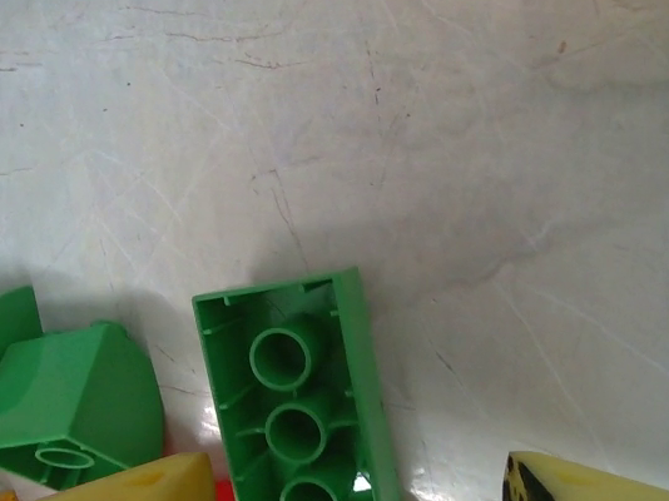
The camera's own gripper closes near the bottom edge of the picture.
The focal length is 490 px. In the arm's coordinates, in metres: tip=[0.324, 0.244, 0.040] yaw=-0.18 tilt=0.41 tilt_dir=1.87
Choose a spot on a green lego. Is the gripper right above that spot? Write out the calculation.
Green lego: at (315, 330)
Going straight down, the gripper lands at: (362, 467)
Gap right in the image ≈ -0.011 m
Gap up in the image ≈ 0.026 m
Image right, in the arm's axes = (cos(yaw), sin(yaw)) = (cos(-0.18), sin(-0.18)) = (0.984, -0.179)
Image up, in the arm's axes = (-sin(yaw), cos(yaw)) = (0.179, 0.984)
Move = gap right × image right + gap up × image up = -0.011 × (0.984, -0.179) + 0.026 × (0.179, 0.984) = (-0.006, 0.028) m
Target = tip + move = (0.324, 0.244) + (-0.006, 0.028) = (0.318, 0.272) m
Distance to move = √((-0.006)² + 0.028²) = 0.029 m
Lined up (within 0.02 m)? 0.029 ≥ 0.02, so no
